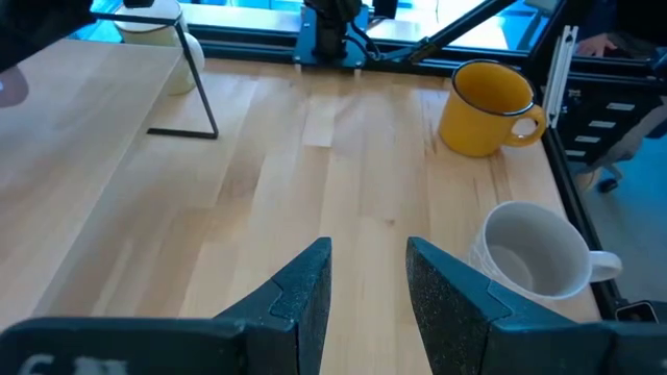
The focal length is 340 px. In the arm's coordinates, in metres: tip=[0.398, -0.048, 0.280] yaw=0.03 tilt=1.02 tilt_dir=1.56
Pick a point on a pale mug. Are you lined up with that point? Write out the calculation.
Pale mug: pixel (532, 250)
Going straight down, the gripper lands: below the picture
Gap right in the picture ≈ 0.224 m
Gap up in the picture ≈ 0.129 m
Picture right, in the arm's axes = (cos(yaw), sin(yaw)) = (cos(0.03), sin(0.03)) = (1.000, 0.030)
Picture up, in the arm's axes = (-sin(yaw), cos(yaw)) = (-0.030, 1.000)
Move = gap right × picture right + gap up × picture up = 0.224 × (1.000, 0.030) + 0.129 × (-0.030, 1.000) = (0.220, 0.136) m
Target = tip + move = (0.398, -0.048) + (0.220, 0.136) = (0.618, 0.088) m
Distance to move = √(0.220² + 0.136²) = 0.259 m
Lined up (within 0.02 m)? 0.259 ≥ 0.02, so no
